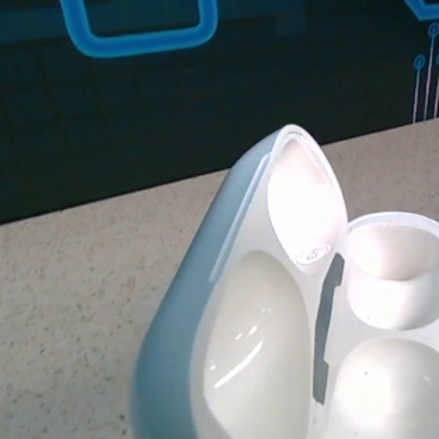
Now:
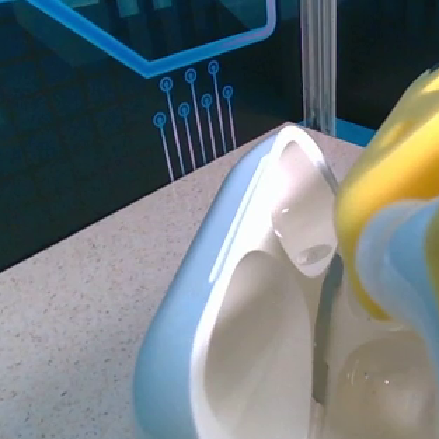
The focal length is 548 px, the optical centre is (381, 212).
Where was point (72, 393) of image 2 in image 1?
hidden
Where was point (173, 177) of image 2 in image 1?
[415, 119]
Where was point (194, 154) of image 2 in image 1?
[438, 103]
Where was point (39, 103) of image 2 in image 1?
[333, 20]
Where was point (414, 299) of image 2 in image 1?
out of view
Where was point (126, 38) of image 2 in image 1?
out of view
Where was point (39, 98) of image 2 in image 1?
[334, 16]
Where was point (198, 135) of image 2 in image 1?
out of view
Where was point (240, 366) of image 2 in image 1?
moved
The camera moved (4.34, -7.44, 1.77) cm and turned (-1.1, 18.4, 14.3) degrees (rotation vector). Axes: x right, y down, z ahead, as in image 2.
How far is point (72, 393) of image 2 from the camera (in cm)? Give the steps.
In image 1: hidden, so can't triangulate
Depth ≈ 43.4 cm
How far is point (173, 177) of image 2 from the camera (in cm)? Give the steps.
In image 1: (415, 119)
Lens distortion: small
Without the rotation = (415, 119) rotated by (1.1, -18.4, -14.3) degrees = (210, 121)
Shift in y = 121 - 177 = -56 px
Pixels from centre = 121 - 212 = -91 px
Depth = (focal length · move down - pixels from centre · move ahead) / shift = (548 · (-7.44) - (-91) · 1.77) / (-56) = (-4077.12 - (-161.07)) / (-56) = -3916.05 / (-56) = 69.9 cm
